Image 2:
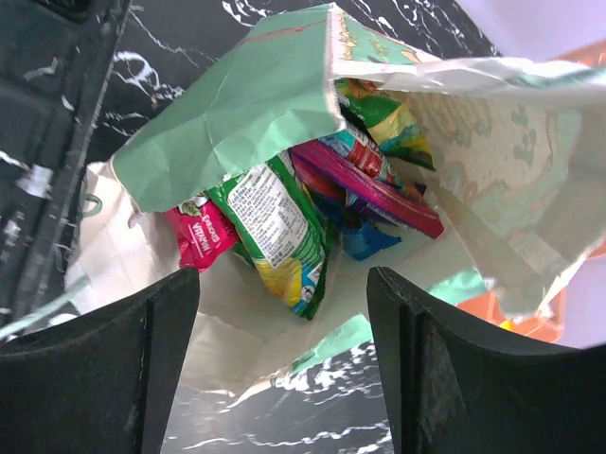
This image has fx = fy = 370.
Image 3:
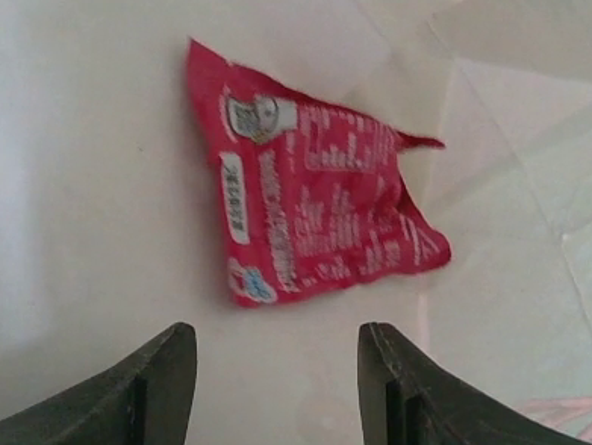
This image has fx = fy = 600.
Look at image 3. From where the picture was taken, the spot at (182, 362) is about thirteen centimetres away.
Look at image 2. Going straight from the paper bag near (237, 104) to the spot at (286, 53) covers five centimetres.
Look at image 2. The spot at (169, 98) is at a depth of thirty-one centimetres.
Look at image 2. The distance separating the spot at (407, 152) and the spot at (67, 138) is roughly twenty-four centimetres.
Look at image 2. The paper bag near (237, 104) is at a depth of fifteen centimetres.
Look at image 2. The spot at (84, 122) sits twenty-seven centimetres from the camera.
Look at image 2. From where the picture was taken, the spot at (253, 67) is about eighteen centimetres away.
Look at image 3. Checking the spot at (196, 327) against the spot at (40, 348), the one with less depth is the spot at (40, 348).
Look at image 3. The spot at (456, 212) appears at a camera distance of thirty-two centimetres.
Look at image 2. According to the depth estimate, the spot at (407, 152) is twenty-six centimetres from the camera.
